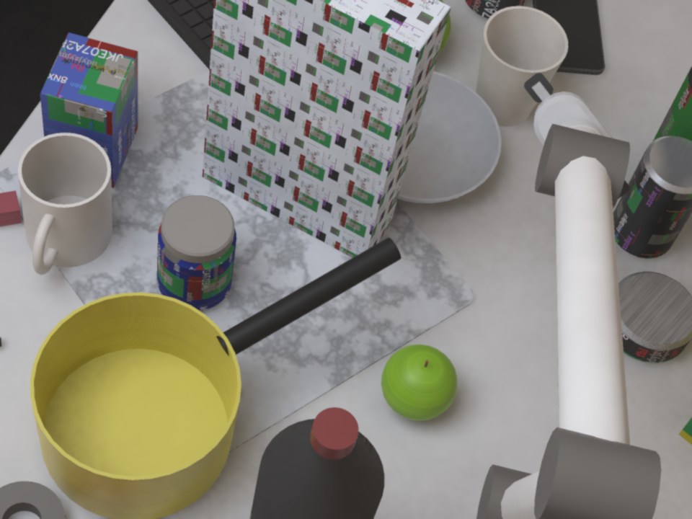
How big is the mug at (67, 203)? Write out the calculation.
Actual span ≈ 12.4 cm
Opposite edges: (59, 133), (76, 266)
Apparent span = √((76 − 59)² + (266 − 133)²) = 134 px
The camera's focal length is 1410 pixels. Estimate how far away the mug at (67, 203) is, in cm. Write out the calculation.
Distance from the camera = focal length × actual span / apparent span = 1410 × 12.4 / 134 = 130.5 cm
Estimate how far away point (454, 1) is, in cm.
154.3
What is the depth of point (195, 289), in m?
1.256
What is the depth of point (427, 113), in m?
1.439
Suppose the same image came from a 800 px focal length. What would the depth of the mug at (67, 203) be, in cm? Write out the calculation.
Distance from the camera = focal length × actual span / apparent span = 800 × 12.4 / 134 = 74.0 cm
